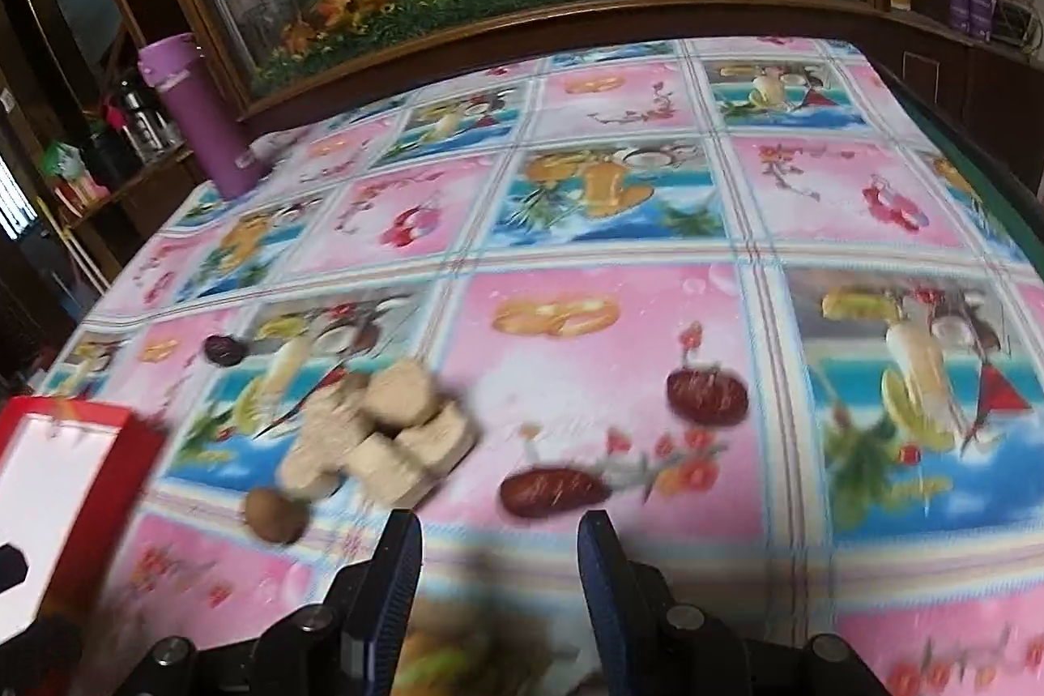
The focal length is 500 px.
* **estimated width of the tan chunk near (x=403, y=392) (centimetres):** 2.4
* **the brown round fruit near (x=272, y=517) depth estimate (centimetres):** 16.1
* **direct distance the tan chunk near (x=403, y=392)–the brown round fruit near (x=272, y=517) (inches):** 2.6
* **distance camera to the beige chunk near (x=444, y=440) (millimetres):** 166
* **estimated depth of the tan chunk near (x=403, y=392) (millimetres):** 165
